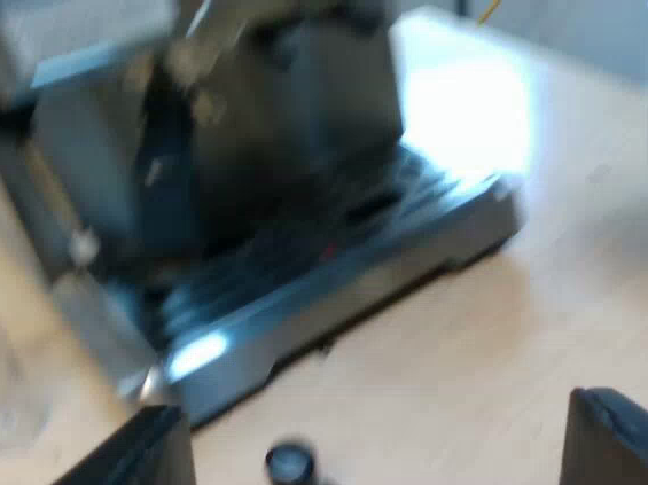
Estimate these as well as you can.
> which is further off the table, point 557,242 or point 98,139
point 98,139
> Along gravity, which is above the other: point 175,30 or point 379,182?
point 175,30
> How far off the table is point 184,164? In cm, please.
18.9 cm
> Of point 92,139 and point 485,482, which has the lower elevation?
point 485,482
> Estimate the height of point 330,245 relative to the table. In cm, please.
5.4 cm
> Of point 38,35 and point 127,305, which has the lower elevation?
point 127,305
